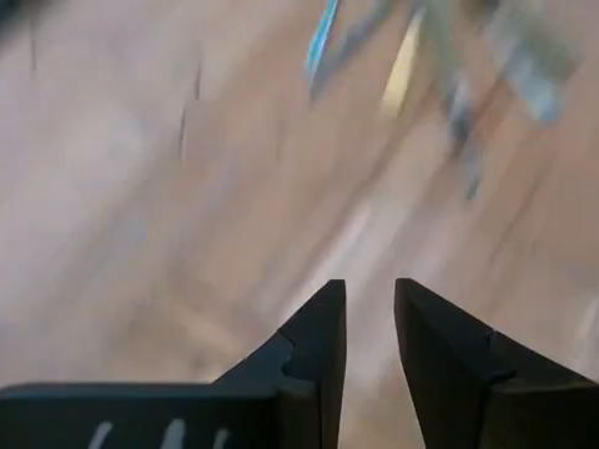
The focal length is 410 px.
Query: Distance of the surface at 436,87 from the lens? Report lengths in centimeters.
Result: 36.8
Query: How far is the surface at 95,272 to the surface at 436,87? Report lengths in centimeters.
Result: 34.8
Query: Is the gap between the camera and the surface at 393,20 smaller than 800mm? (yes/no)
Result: yes
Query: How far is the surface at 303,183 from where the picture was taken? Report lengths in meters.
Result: 0.355
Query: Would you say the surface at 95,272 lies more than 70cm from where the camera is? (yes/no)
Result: no
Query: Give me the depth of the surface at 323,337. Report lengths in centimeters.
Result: 7.0
